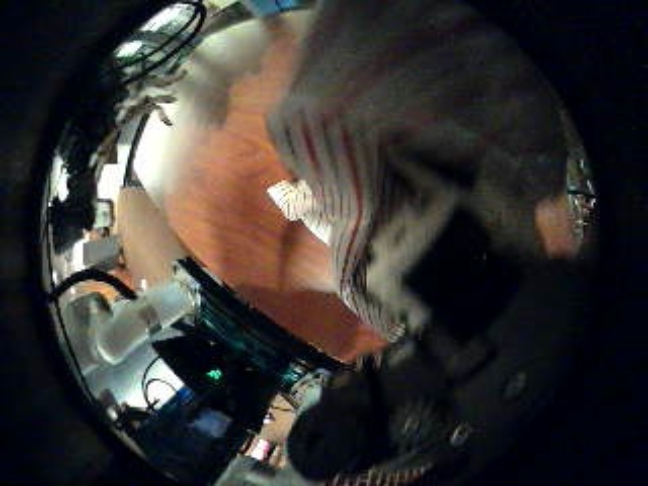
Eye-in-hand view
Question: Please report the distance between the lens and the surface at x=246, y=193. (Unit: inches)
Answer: around 7.2 inches

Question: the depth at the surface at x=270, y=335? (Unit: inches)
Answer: around 12.0 inches

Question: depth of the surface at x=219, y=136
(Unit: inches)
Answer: around 7.1 inches

